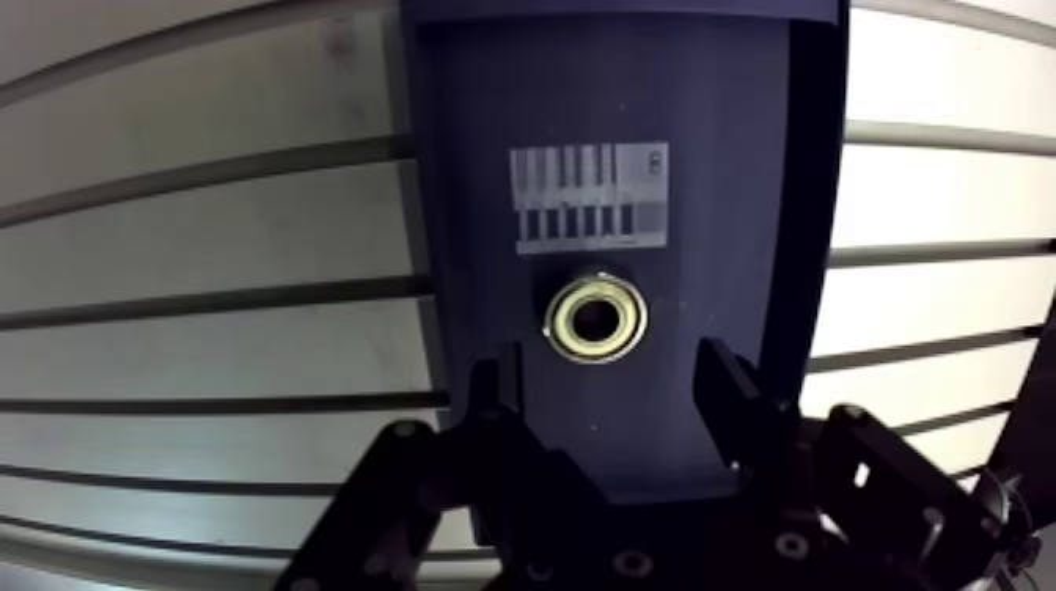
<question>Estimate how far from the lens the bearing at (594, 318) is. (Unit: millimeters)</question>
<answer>Seen from the camera, the bearing at (594, 318) lies at a depth of 203 mm.</answer>
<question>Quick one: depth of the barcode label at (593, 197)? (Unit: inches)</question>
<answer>From the lens, the barcode label at (593, 197) is about 7.4 in away.</answer>
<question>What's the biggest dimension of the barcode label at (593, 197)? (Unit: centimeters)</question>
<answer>Judging from the image, the barcode label at (593, 197) is about 5.0 cm long.</answer>
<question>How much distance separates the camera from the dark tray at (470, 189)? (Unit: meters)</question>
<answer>The camera sees the dark tray at (470, 189) at a depth of 0.187 m.</answer>
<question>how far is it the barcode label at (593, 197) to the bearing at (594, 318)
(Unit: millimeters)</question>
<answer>The distance from the barcode label at (593, 197) to the bearing at (594, 318) is 42 mm.</answer>
